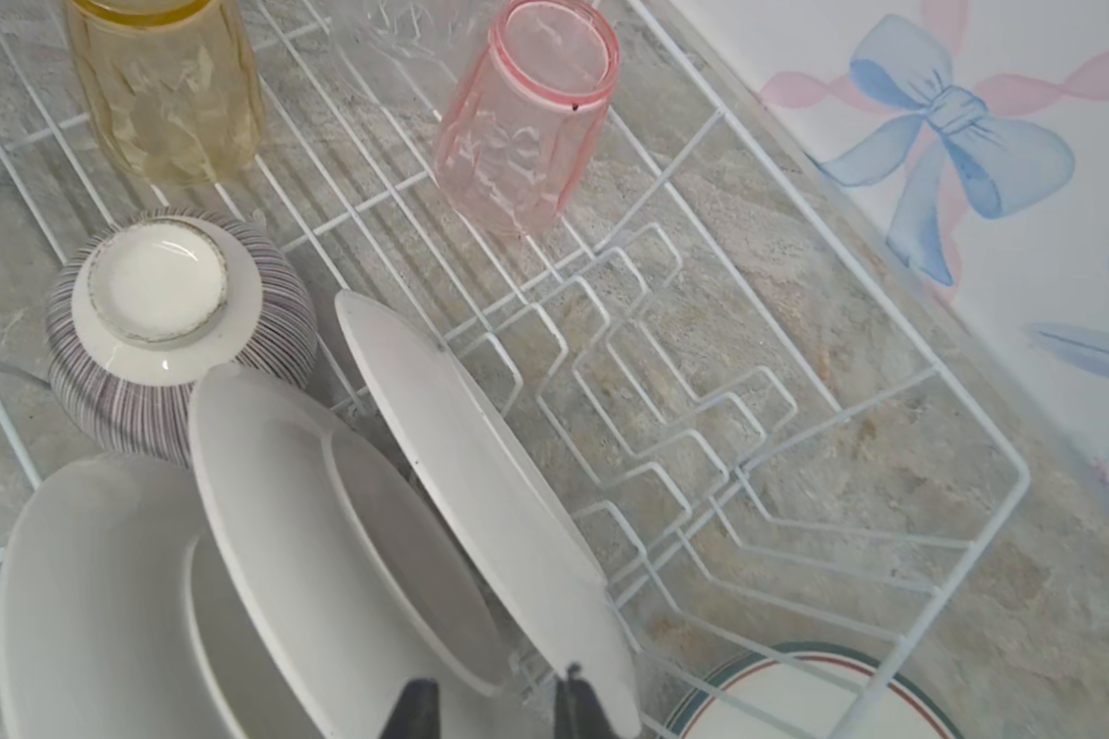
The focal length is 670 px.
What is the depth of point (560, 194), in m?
0.355
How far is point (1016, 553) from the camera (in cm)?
40.5
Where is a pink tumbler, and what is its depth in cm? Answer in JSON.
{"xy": [525, 120], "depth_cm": 30.3}
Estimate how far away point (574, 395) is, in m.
0.372
